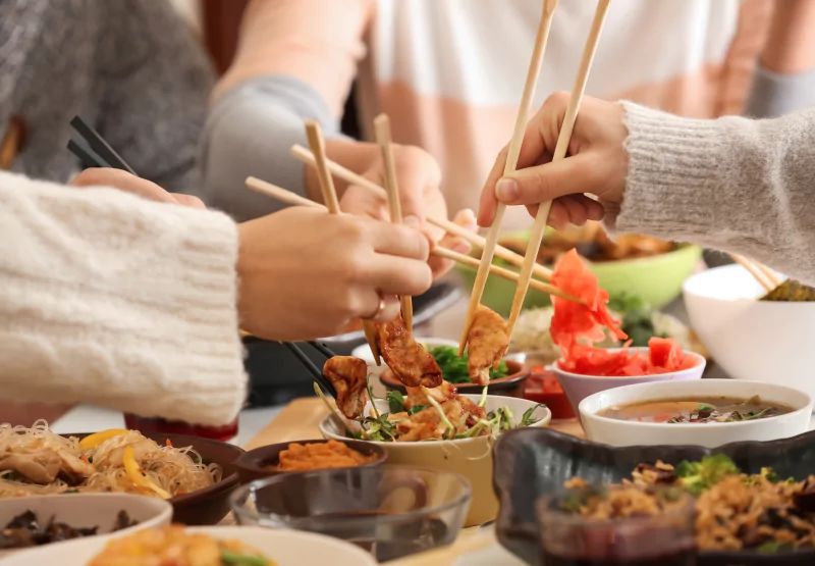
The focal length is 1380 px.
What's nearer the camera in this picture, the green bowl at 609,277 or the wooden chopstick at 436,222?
the wooden chopstick
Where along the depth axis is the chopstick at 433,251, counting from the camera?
80.9 cm
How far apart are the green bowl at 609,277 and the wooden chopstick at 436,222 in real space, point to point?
37.0 cm
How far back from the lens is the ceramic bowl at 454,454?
70.5 cm
